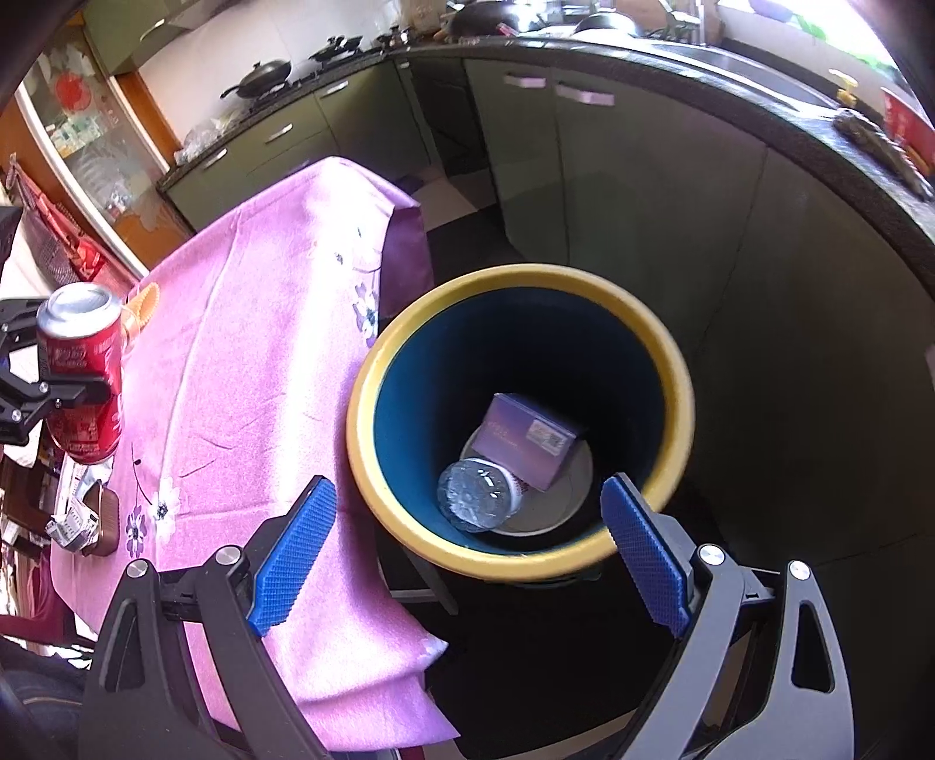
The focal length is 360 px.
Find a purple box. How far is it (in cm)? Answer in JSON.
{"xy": [526, 439], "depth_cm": 28.5}
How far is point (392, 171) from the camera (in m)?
1.64
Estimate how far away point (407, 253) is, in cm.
56.5
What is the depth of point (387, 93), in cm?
127.8
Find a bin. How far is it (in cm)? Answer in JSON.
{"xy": [526, 562], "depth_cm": 17.1}
